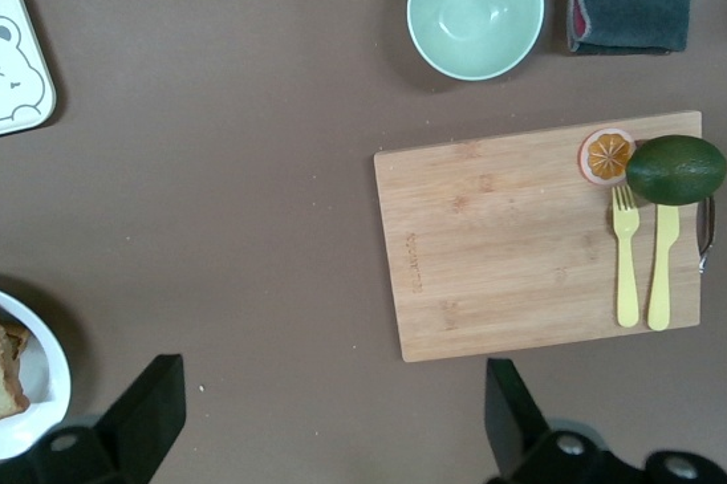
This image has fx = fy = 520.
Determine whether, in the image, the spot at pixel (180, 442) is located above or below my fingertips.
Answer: Below.
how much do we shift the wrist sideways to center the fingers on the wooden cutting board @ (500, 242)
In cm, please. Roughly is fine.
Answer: Right 15 cm.
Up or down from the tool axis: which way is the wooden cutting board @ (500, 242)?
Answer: Down.
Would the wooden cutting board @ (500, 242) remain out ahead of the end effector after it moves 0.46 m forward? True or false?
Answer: False.
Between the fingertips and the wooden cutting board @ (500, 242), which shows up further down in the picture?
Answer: The fingertips.
